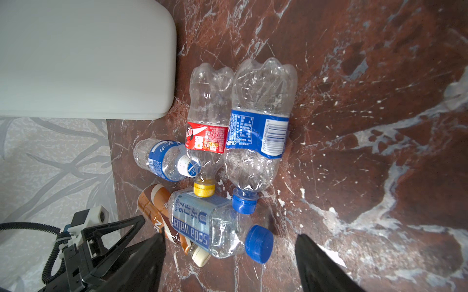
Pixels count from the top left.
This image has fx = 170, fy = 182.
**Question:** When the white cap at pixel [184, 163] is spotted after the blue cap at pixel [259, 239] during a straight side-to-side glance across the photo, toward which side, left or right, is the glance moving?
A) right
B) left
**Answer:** B

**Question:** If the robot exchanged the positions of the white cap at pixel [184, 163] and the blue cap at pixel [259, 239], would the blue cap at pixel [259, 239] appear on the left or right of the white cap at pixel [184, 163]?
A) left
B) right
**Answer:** A

